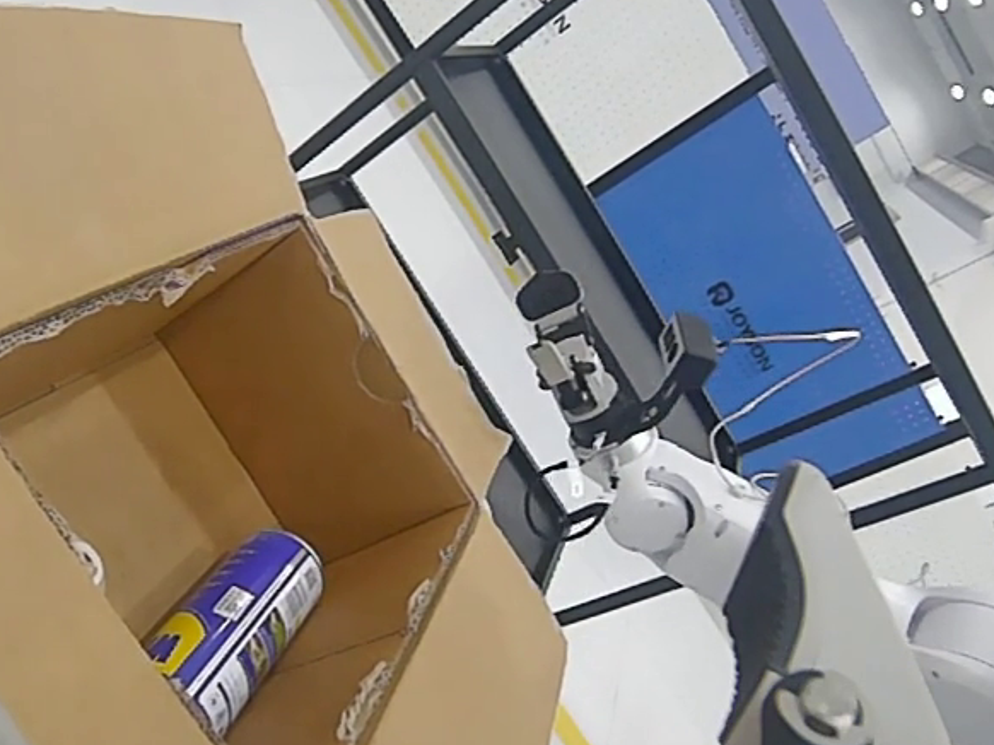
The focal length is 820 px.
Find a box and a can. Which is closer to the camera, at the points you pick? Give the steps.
Box: at (72, 204), depth ~ 34.3 cm
Can: at (234, 627), depth ~ 46.2 cm
Depths: 34.3 < 46.2
Closer to the camera: box
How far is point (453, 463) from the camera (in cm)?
56.4
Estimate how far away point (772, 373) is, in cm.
304.8
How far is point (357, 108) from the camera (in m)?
1.04
